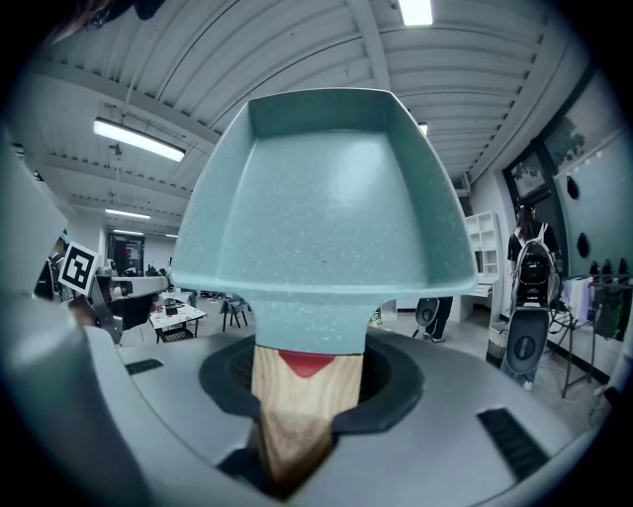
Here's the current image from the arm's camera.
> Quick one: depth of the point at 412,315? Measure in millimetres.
The camera is 2816 mm from the point at 412,315.
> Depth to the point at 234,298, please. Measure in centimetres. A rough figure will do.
Somewhere near 244 cm.
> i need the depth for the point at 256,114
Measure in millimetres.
The camera is 272 mm from the point at 256,114.
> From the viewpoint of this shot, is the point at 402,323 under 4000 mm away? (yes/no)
Yes
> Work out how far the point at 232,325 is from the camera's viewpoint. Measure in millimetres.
2808 mm or so.
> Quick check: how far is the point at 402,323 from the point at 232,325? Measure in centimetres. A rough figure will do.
I get 349 cm.
